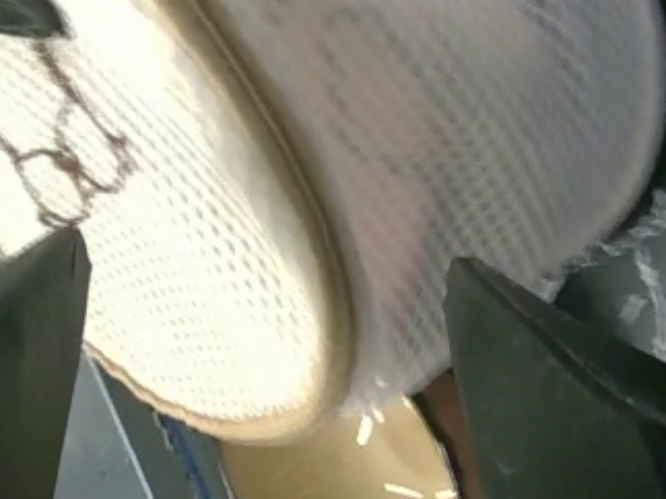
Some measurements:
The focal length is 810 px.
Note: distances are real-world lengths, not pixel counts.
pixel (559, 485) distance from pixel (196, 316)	4.3 inches
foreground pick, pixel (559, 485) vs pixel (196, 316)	Pixel (559, 485)
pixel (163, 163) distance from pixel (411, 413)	5.3 inches
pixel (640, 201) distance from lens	10.3 inches
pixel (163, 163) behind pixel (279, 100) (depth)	1.0 inches
